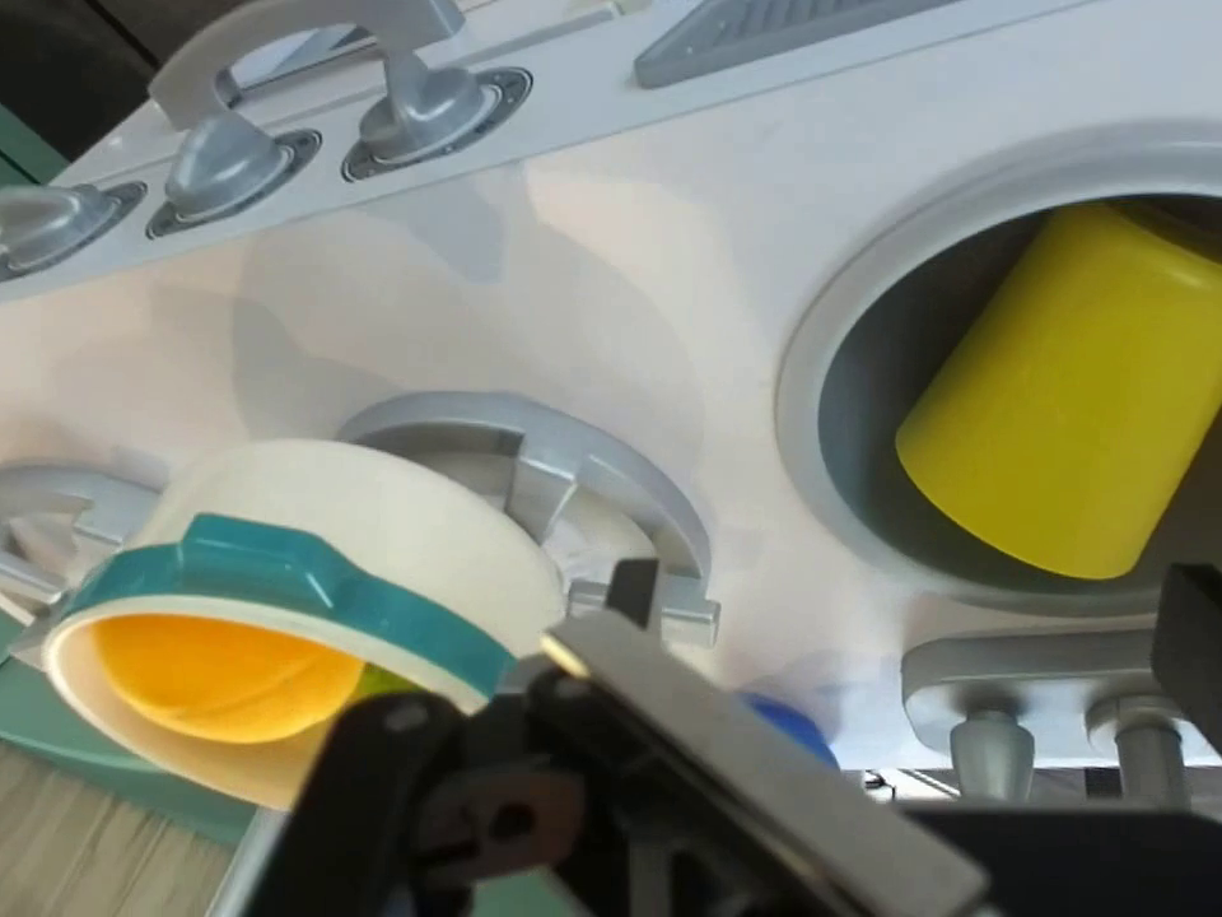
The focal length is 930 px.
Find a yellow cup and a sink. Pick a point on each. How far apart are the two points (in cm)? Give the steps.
Yellow cup: at (1090, 395), depth ≈ 22.8 cm
Sink: at (801, 398), depth ≈ 24.2 cm
Difference in the image plane ≈ 7.0 cm
Depth difference = 24.2 - 22.8 = 1.4 cm
Total distance = √(difference in the image plane² + depth difference²) = √(7.0² + 1.4²) = 7.1 cm
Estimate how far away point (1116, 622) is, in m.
0.292
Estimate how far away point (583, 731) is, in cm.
10.3
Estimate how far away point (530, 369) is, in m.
0.251
